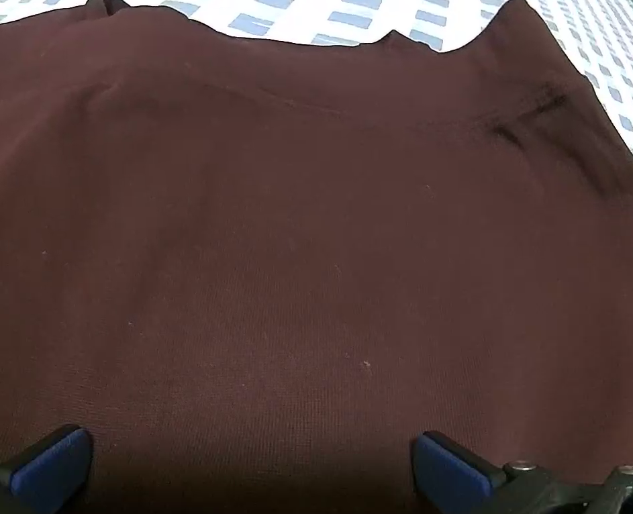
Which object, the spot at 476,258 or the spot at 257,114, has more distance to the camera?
spot at 257,114

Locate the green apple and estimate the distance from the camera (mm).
not in frame

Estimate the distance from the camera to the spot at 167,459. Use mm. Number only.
138

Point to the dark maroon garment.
219,229

